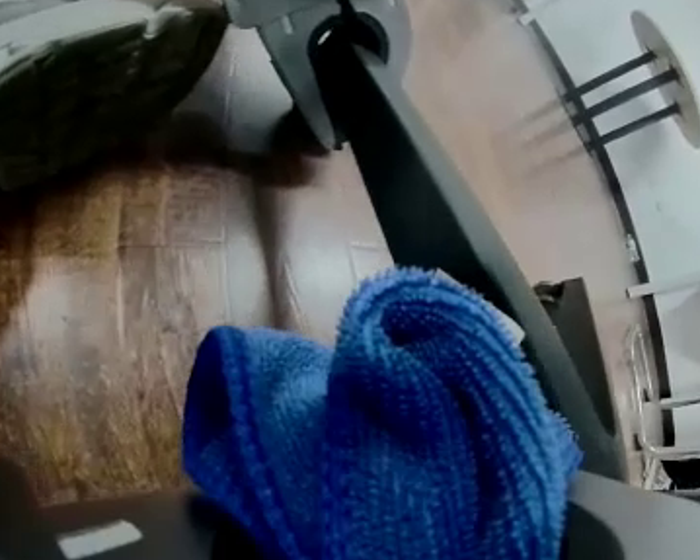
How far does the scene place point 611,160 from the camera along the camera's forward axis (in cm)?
165.2

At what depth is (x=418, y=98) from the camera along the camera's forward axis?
406mm

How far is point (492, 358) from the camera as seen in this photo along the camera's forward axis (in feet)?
0.196

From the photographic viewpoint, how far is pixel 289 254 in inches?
8.93

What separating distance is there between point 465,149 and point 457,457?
486mm

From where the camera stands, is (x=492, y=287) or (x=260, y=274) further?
(x=260, y=274)

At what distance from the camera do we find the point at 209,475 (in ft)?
0.226

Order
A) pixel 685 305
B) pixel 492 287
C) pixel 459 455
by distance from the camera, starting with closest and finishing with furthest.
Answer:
pixel 459 455
pixel 492 287
pixel 685 305

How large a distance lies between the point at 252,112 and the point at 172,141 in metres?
0.076

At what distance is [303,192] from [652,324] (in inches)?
101.84

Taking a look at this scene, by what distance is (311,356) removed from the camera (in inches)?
3.50

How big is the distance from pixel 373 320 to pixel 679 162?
273.6 cm

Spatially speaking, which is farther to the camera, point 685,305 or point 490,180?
point 685,305

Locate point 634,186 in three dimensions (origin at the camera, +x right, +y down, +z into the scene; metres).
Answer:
(2.095, -0.774, 1.541)

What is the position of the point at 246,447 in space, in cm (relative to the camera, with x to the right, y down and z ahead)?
(-2.6, 3.8, 6.4)

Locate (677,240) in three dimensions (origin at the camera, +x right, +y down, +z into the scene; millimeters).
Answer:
(2331, -343, 1323)

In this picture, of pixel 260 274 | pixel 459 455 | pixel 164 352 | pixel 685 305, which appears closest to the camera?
pixel 459 455

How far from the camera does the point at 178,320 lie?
6.86 inches

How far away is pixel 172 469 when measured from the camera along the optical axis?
0.474 ft

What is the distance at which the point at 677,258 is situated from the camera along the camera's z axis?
1332 mm

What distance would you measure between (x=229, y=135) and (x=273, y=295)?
0.439 feet

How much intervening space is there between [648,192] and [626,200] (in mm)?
180

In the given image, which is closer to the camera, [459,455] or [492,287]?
[459,455]
